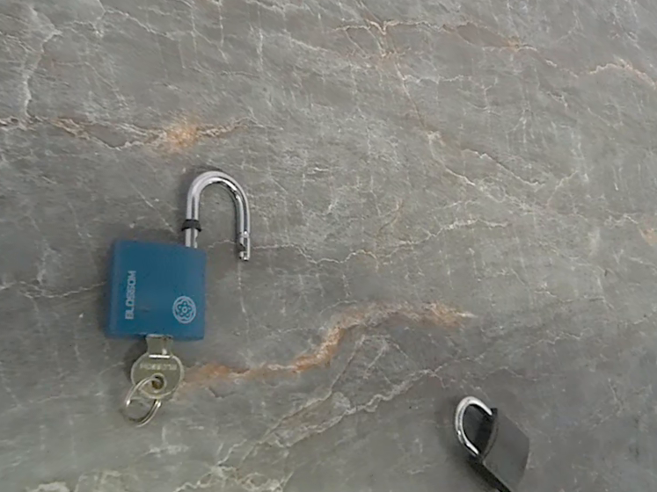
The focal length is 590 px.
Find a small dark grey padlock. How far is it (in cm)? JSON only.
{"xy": [495, 445], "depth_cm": 31.2}
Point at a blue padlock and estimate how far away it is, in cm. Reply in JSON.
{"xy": [156, 299], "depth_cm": 22.8}
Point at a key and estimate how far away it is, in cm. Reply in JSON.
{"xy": [152, 370], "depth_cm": 23.1}
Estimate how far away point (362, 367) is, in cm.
29.1
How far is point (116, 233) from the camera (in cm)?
24.1
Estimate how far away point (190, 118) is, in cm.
27.2
